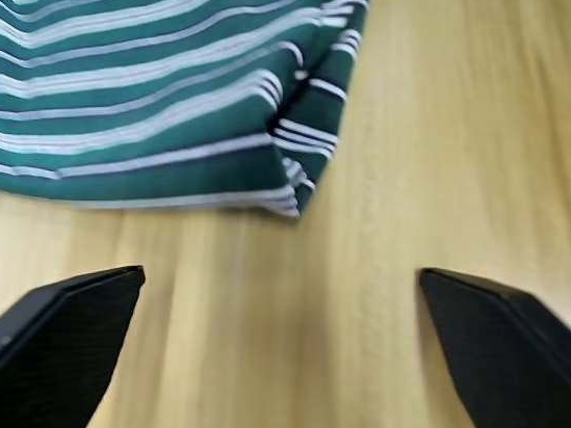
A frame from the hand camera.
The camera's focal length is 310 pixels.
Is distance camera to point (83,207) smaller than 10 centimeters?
No.
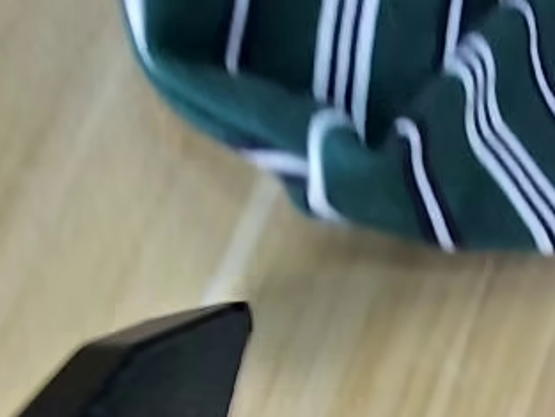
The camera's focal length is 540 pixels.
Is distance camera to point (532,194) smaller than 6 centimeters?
No.
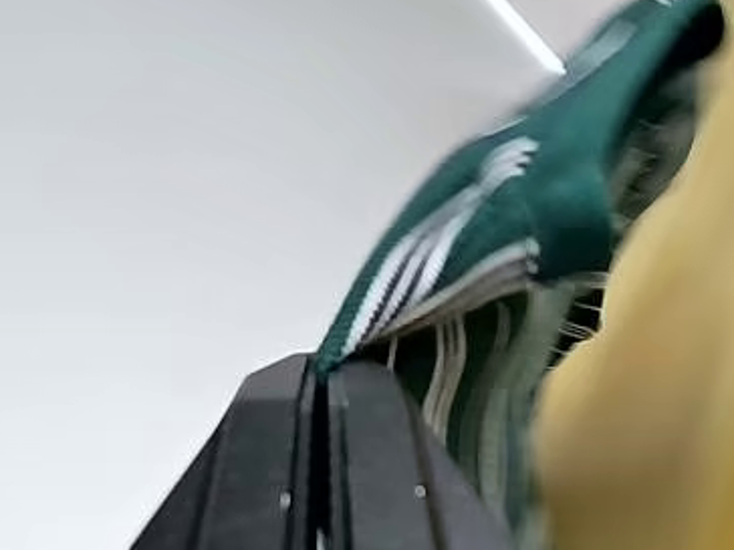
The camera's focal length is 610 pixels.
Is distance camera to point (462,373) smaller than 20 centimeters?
Yes.
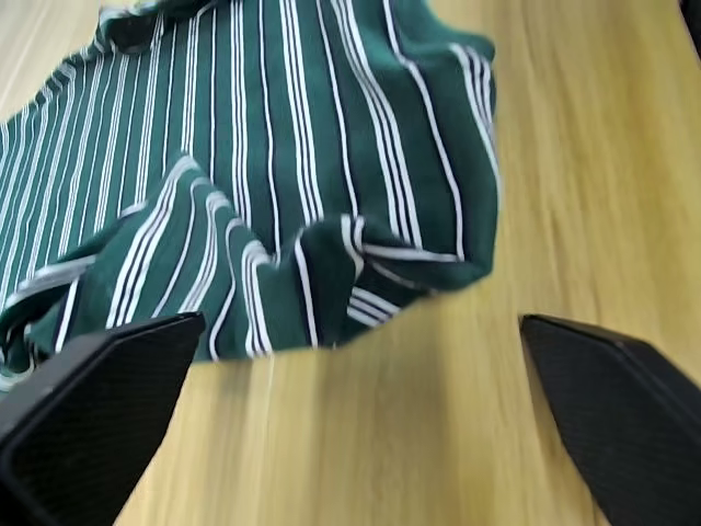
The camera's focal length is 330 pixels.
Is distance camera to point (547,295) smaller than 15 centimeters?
Yes.
